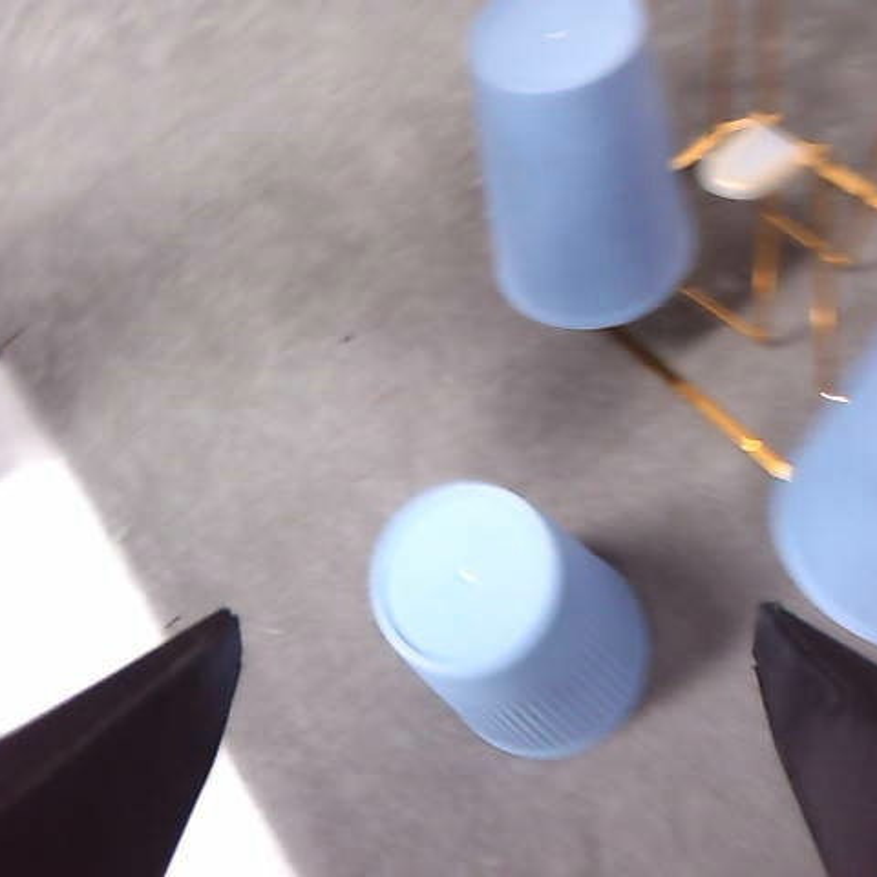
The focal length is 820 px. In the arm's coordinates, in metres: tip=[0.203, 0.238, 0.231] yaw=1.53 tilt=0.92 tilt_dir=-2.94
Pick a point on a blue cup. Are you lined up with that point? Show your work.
Blue cup: pixel (594, 238)
Going straight down, the gripper lands at: (665, 788)
Offset right in the picture ≈ 0.002 m
Offset up in the picture ≈ 0.172 m
Picture right, in the arm's axes = (cos(yaw), sin(yaw)) = (cos(1.53), sin(1.53)) = (0.041, 0.999)
Picture up, in the arm's axes = (-sin(yaw), cos(yaw)) = (-0.999, 0.041)
Move = offset right × picture right + offset up × picture up = 0.002 × (0.041, 0.999) + 0.172 × (-0.999, 0.041) = (-0.172, 0.009) m
Target = tip + move = (0.203, 0.238) + (-0.172, 0.009) = (0.031, 0.247) m
Length of the move = √((-0.172)² + 0.009²) = 0.172 m
Lined up (within 0.02 m)? 0.172 ≥ 0.02, so no
